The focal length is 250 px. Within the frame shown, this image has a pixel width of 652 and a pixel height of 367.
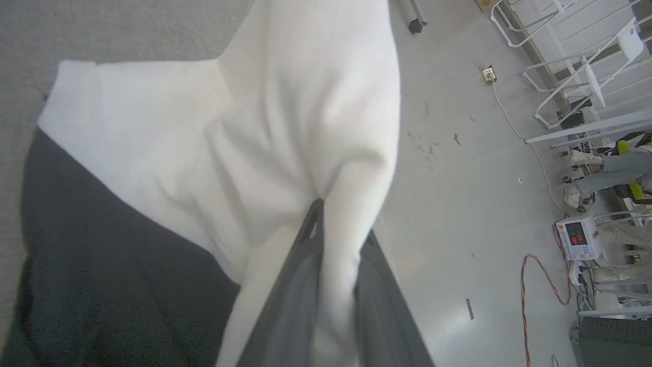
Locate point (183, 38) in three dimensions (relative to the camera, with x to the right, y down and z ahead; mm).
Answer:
(-99, -100, 171)

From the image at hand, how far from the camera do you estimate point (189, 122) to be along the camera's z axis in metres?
0.141

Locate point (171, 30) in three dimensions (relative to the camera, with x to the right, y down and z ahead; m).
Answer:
(-0.105, -0.104, 0.167)

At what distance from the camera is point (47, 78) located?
0.119m

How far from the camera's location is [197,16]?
0.601 ft

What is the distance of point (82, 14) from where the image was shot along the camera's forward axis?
0.448 feet

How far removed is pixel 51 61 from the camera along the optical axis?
12.1cm

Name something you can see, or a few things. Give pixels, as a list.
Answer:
- pale floor [459, 178]
- orange cable [523, 288]
- garment [229, 142]

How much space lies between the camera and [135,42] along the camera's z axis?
0.494 feet

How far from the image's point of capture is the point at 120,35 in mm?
147

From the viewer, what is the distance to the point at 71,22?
0.432 feet
